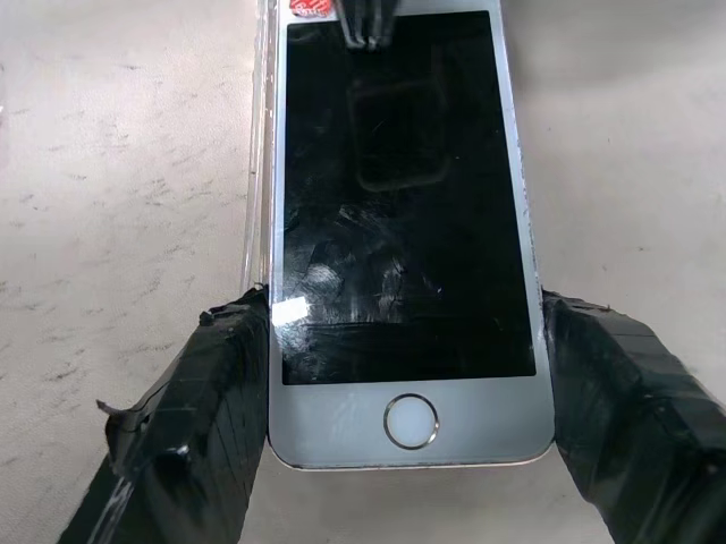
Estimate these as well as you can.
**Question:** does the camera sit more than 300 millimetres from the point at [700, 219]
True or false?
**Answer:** false

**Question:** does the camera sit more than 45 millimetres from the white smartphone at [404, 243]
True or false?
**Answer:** true

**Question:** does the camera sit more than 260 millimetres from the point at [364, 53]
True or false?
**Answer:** false

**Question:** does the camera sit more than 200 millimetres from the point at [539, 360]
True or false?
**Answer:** false

